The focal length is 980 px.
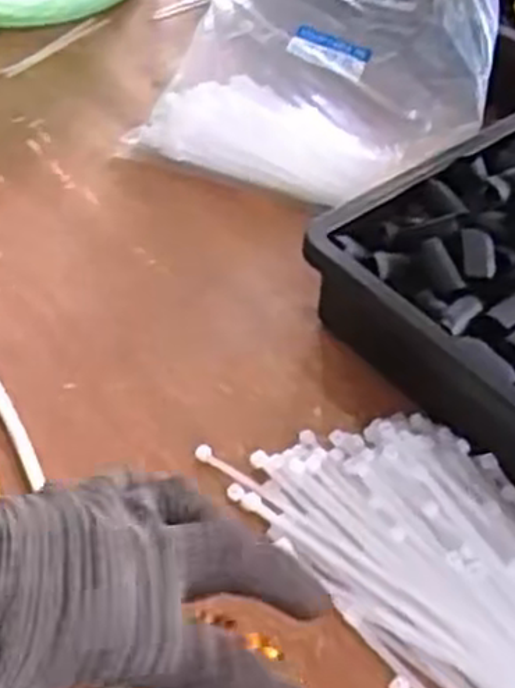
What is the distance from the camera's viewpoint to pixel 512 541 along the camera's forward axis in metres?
0.46

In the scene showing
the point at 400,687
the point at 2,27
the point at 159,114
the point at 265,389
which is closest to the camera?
the point at 400,687

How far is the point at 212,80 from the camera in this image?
0.64 m

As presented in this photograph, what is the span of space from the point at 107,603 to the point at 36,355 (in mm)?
237

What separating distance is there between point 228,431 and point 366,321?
3.45 inches

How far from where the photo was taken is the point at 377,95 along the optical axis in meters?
0.64

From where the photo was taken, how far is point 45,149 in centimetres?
62.0

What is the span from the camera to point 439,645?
0.44 m

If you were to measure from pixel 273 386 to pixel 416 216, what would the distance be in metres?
0.12

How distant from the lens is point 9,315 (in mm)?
532

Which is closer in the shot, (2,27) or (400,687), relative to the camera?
(400,687)

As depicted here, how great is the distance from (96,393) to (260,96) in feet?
0.82

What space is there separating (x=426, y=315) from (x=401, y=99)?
0.23 metres

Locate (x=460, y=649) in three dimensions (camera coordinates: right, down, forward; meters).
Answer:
(0.081, 0.124, 0.436)

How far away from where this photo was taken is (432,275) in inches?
19.90

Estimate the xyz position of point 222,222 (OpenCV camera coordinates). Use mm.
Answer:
(-22, -76, 603)

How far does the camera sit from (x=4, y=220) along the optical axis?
1.878 feet

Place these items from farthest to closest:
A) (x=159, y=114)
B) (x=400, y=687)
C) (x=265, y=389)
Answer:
(x=159, y=114) → (x=265, y=389) → (x=400, y=687)

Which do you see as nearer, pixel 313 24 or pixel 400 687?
pixel 400 687

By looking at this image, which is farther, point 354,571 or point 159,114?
point 159,114

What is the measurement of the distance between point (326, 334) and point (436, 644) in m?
0.17

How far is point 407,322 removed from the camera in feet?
1.57

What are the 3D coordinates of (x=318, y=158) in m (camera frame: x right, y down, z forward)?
(0.038, -0.119, 0.623)
